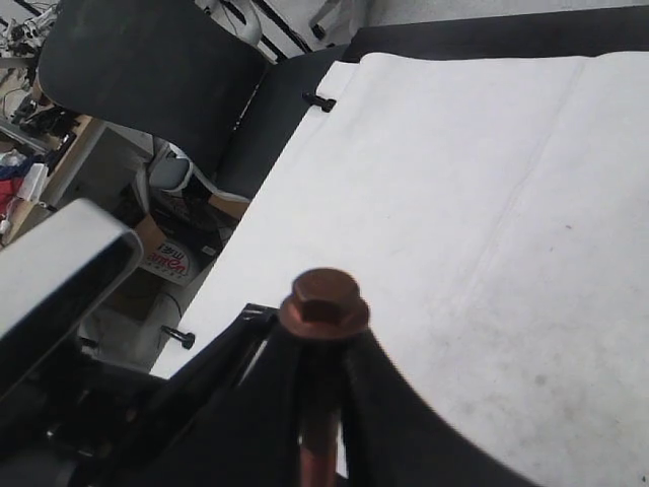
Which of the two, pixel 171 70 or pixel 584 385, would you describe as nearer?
pixel 584 385

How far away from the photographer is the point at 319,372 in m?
0.108

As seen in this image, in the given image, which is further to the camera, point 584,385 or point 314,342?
point 584,385

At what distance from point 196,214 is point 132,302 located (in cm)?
46.2

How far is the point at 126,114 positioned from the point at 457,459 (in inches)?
59.27

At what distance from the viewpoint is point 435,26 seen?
674 millimetres

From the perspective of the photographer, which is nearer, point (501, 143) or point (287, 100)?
point (501, 143)

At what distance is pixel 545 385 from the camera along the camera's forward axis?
38.6cm

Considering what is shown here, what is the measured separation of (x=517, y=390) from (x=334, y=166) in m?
0.375

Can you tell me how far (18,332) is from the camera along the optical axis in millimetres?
133

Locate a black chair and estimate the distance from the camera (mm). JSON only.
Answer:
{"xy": [152, 81], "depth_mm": 1450}

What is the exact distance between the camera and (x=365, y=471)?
0.080 meters

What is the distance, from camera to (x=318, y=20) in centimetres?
239.8

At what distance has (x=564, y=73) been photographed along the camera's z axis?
19.90 inches

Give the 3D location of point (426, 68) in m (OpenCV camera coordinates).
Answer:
(0.129, -0.198, 0.647)

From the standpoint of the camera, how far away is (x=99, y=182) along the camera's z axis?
228.1 centimetres

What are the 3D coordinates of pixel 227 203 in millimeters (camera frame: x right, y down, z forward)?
(-393, -75, 1981)

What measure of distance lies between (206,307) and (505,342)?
443 millimetres
